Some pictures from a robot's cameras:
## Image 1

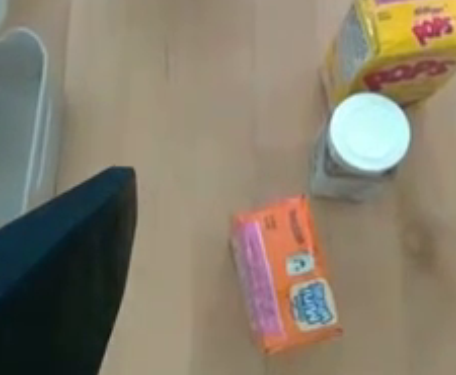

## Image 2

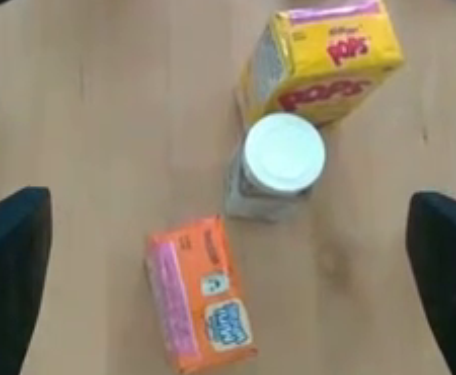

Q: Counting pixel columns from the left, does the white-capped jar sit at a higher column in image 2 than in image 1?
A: no
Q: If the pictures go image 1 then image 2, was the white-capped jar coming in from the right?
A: yes
